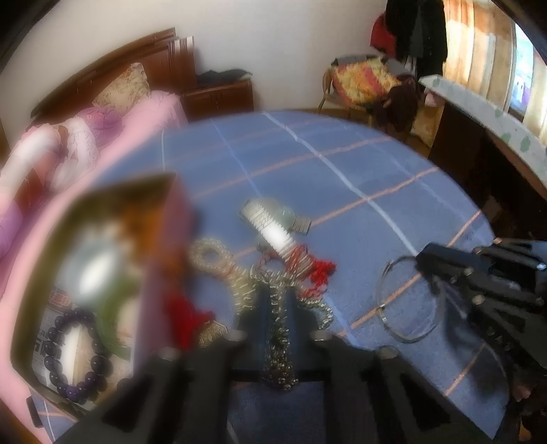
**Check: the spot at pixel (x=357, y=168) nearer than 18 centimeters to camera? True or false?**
False

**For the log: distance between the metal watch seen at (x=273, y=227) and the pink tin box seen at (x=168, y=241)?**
7.6 centimeters

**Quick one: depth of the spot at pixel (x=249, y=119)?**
33.6 centimeters

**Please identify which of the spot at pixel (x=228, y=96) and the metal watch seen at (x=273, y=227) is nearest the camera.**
The metal watch seen at (x=273, y=227)

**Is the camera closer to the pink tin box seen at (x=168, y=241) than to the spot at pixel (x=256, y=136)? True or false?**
True

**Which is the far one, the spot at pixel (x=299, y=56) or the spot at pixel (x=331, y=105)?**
The spot at pixel (x=331, y=105)

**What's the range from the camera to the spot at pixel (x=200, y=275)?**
15.2 centimeters

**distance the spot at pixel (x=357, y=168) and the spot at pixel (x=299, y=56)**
193.4 centimeters

